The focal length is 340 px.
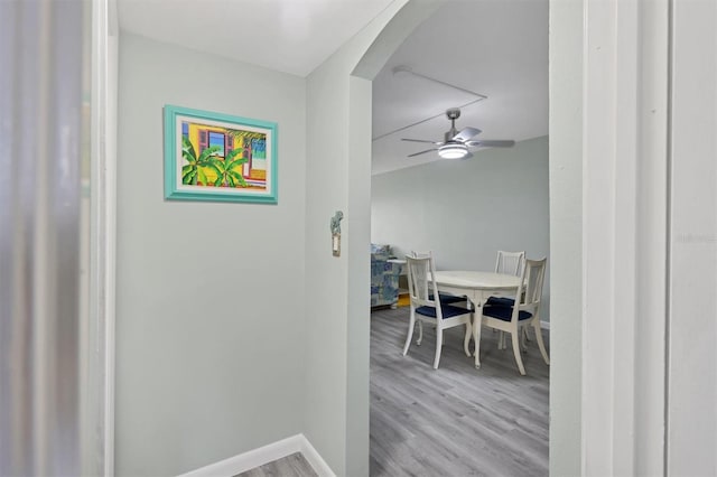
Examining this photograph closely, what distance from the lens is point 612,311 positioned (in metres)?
0.51

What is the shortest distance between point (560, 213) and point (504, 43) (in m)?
2.12

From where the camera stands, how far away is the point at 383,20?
145 cm

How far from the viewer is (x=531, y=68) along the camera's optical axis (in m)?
2.67

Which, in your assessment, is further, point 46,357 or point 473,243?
point 473,243

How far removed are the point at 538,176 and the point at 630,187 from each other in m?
4.82

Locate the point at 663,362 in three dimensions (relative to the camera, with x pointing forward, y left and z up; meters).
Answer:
(0.46, -0.41, -0.17)

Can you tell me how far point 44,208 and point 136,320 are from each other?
1.75m

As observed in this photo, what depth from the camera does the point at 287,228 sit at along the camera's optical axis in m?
2.05

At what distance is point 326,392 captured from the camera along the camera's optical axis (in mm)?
1869

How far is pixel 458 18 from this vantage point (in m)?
2.01

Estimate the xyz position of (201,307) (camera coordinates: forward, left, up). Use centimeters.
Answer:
(182, 84, -37)

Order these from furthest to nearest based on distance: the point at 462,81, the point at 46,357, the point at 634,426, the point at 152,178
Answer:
the point at 462,81, the point at 152,178, the point at 634,426, the point at 46,357

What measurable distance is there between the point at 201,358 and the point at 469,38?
8.37 ft

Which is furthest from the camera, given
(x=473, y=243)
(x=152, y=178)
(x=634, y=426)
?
(x=473, y=243)

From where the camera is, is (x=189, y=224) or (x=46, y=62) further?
(x=189, y=224)

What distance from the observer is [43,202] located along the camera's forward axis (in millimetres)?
212

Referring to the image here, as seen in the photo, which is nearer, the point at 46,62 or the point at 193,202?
the point at 46,62

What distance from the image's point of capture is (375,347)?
3.83 metres

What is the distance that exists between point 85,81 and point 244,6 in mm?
1513

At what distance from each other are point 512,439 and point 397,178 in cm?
589

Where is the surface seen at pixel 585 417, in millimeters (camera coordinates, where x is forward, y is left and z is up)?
(554, -370, -291)

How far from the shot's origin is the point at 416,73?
9.11 feet
